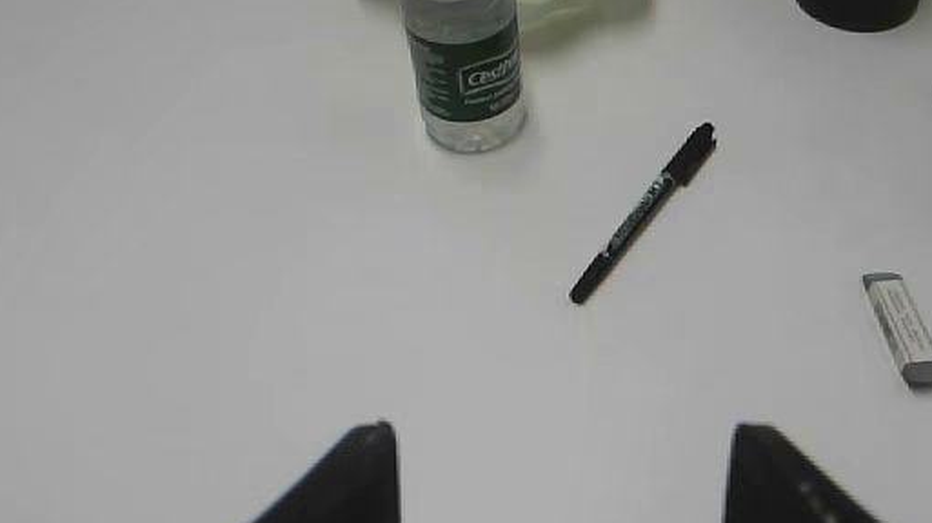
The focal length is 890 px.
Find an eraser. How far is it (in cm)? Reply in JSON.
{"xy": [912, 349], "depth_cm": 40.4}
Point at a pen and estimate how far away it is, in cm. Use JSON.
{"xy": [698, 146], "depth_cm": 49.3}
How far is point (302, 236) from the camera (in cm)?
47.0
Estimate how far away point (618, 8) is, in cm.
59.2
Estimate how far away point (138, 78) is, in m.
0.559
